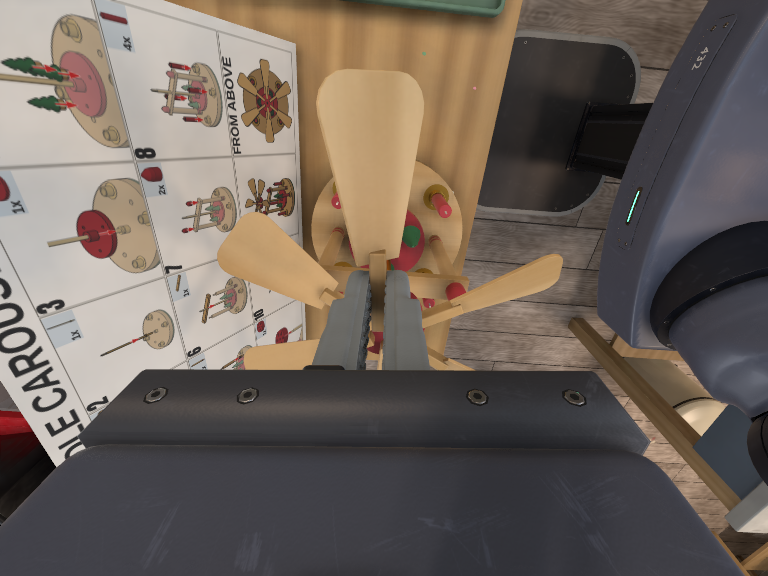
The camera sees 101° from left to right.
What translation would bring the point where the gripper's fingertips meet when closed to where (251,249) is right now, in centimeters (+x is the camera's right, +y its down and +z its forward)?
(-8.4, -2.5, 4.3)

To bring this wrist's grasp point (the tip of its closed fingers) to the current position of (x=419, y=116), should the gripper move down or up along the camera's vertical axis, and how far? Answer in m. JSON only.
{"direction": "up", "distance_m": 0.070}

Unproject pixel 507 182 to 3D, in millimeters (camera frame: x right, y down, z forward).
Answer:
(389, -332, 998)

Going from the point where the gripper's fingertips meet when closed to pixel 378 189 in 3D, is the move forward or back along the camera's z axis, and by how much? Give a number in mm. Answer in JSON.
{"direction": "back", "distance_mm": 29}

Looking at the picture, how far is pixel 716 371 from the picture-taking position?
12.54 inches

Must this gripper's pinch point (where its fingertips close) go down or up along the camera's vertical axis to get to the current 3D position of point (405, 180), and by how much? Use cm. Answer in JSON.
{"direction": "up", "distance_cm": 4.7}

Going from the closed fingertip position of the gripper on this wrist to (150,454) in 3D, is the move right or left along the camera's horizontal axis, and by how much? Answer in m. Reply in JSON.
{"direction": "left", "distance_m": 0.040}

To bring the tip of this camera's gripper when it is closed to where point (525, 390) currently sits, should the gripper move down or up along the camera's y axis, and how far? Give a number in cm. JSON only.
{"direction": "down", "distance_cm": 2.3}

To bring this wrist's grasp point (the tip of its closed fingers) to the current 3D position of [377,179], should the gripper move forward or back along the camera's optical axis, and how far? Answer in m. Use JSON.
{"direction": "back", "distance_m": 0.031}

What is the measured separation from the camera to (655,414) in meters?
1.055

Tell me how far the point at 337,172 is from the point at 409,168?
0.033m

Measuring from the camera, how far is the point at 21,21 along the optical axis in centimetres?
18.2

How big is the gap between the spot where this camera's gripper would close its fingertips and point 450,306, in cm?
7.8

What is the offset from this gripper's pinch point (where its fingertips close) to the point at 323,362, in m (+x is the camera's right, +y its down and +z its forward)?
(-0.016, 0.023, -0.066)

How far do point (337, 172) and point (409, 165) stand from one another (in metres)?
0.033

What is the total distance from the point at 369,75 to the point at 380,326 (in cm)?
10.9

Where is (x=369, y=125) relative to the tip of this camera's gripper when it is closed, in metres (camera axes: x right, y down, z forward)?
(-0.003, -0.062, -0.042)

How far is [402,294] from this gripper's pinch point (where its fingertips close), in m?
0.030

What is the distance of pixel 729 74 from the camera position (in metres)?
0.271

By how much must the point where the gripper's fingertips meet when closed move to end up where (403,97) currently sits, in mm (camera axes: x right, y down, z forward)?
(10, -74, -40)
